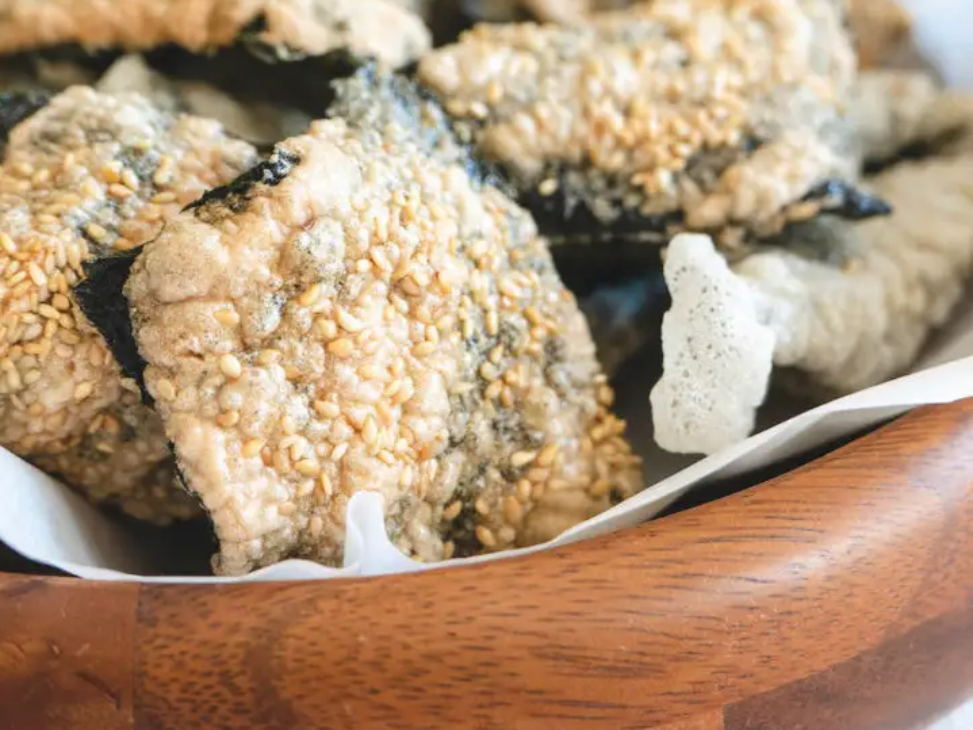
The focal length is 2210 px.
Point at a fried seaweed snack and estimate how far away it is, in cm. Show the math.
Location: (374, 348)
Edge pixels: (179, 217), (597, 508)
Span in the image = sqrt((597 - 179)^2 + (508 - 217)^2) = 509 px
True span ≈ 6.0 cm
Distance from the camera = focal length * true span / span in the image = 2210 * 6.0 / 509 = 26.1 cm
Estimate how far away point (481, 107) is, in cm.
28.5
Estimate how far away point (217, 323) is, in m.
0.25
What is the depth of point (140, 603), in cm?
22.9
